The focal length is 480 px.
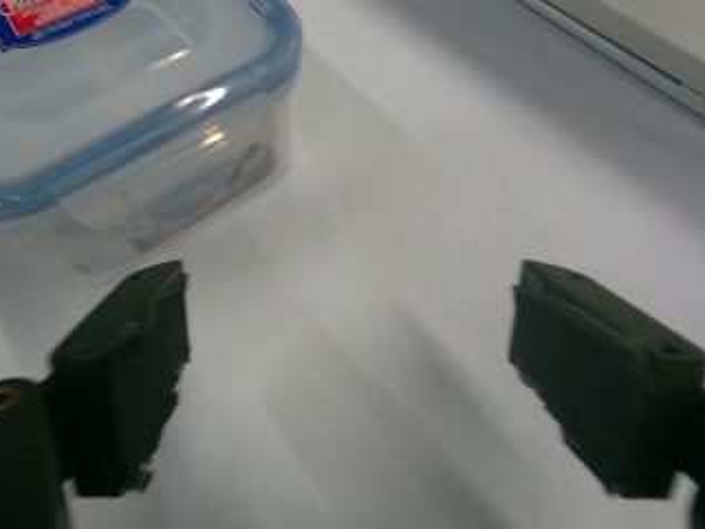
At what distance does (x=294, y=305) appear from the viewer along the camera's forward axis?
0.139m

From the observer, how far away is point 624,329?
74 mm

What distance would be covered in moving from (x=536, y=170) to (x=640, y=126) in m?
0.044

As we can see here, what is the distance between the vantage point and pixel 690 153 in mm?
172

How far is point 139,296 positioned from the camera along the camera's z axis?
7.8 cm

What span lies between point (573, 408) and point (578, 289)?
0.020 m

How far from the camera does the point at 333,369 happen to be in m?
0.132

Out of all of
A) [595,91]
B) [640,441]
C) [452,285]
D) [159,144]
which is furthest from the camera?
[595,91]

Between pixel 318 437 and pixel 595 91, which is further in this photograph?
pixel 595 91

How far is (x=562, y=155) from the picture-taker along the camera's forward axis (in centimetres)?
17.0

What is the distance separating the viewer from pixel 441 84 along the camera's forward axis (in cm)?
18.3

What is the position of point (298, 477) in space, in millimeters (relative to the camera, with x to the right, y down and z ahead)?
(-14, 53, 119)

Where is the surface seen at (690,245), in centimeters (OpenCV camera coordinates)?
(10.3, -0.6, 15.5)

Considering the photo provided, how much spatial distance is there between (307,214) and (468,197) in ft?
0.173

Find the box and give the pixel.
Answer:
[80, 122]

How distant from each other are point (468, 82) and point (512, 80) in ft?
0.055

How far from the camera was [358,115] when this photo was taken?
6.85 inches

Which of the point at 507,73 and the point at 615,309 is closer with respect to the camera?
the point at 615,309
